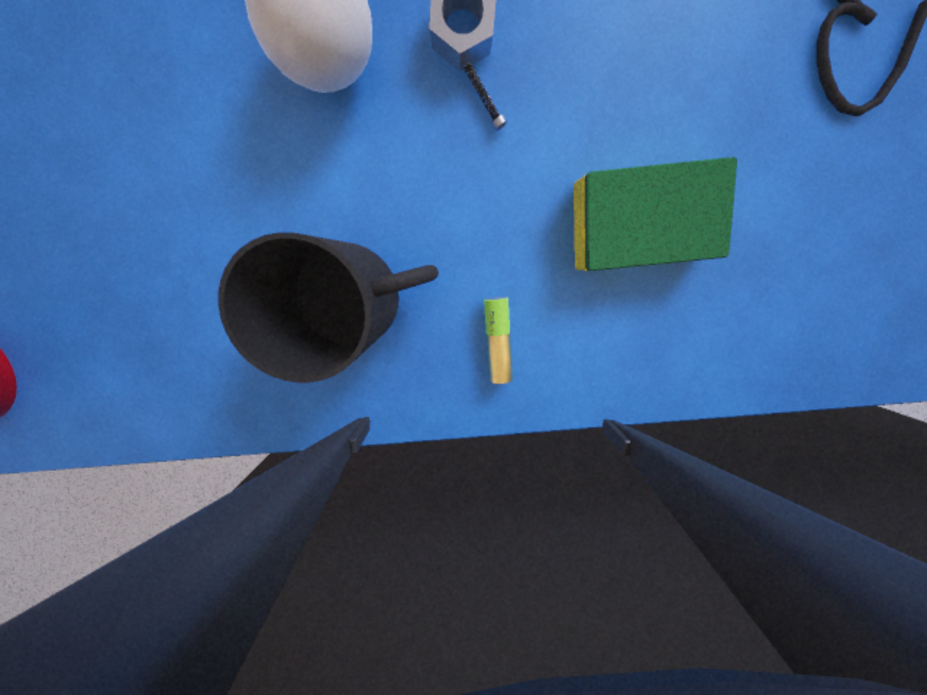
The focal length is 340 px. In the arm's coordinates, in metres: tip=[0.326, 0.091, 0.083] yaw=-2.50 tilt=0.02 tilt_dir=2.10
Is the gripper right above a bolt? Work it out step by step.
Bolt: pixel (485, 97)
Where the gripper would land: (472, 335)
Error right in the picture ≈ 0.005 m
Error up in the picture ≈ 0.164 m
Picture right, in the arm's axes = (cos(yaw), sin(yaw)) = (cos(-2.50), sin(-2.50)) = (-0.801, -0.598)
Picture up, in the arm's axes = (-sin(yaw), cos(yaw)) = (0.598, -0.801)
Move = error right × picture right + error up × picture up = 0.005 × (-0.801, -0.598) + 0.164 × (0.598, -0.801) = (0.094, -0.134) m
Target = tip + move = (0.326, 0.091) + (0.094, -0.134) = (0.420, -0.043) m
Distance to move = √(0.094² + (-0.134)²) = 0.164 m
Lined up (within 0.02 m)? 0.164 ≥ 0.02, so no
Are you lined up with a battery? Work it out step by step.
Battery: pixel (498, 339)
Where the gripper would land: (472, 335)
Error right in the picture ≈ 0.019 m
Error up in the picture ≈ 0.002 m
Picture right, in the arm's axes = (cos(yaw), sin(yaw)) = (cos(-2.50), sin(-2.50)) = (-0.801, -0.598)
Picture up, in the arm's axes = (-sin(yaw), cos(yaw)) = (0.598, -0.801)
Move = error right × picture right + error up × picture up = 0.019 × (-0.801, -0.598) + 0.002 × (0.598, -0.801) = (-0.014, -0.013) m
Target = tip + move = (0.326, 0.091) + (-0.014, -0.013) = (0.312, 0.078) m
Distance to move = √((-0.014)² + (-0.013)²) = 0.019 m
Lined up (within 0.02 m)? 0.019 < 0.02, so yes
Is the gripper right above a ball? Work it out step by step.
Ball: pixel (315, 39)
Where the gripper would land: (472, 335)
Error right in the picture ≈ -0.087 m
Error up in the picture ≈ 0.167 m
Picture right, in the arm's axes = (cos(yaw), sin(yaw)) = (cos(-2.50), sin(-2.50)) = (-0.801, -0.598)
Picture up, in the arm's axes = (-sin(yaw), cos(yaw)) = (0.598, -0.801)
Move = error right × picture right + error up × picture up = -0.087 × (-0.801, -0.598) + 0.167 × (0.598, -0.801) = (0.170, -0.082) m
Target = tip + move = (0.326, 0.091) + (0.170, -0.082) = (0.496, 0.009) m
Distance to move = √(0.170² + (-0.082)²) = 0.189 m
Lined up (within 0.02 m)? 0.189 ≥ 0.02, so no
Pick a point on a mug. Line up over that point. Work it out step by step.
Mug: pixel (309, 303)
Where the gripper would land: (472, 335)
Error right in the picture ≈ -0.126 m
Error up in the picture ≈ 0.025 m
Picture right, in the arm's axes = (cos(yaw), sin(yaw)) = (cos(-2.50), sin(-2.50)) = (-0.801, -0.598)
Picture up, in the arm's axes = (-sin(yaw), cos(yaw)) = (0.598, -0.801)
Move = error right × picture right + error up × picture up = -0.126 × (-0.801, -0.598) + 0.025 × (0.598, -0.801) = (0.116, 0.055) m
Target = tip + move = (0.326, 0.091) + (0.116, 0.055) = (0.442, 0.146) m
Distance to move = √(0.116² + 0.055²) = 0.128 m
Already lined up (within 0.02 m)? 0.128 ≥ 0.02, so no
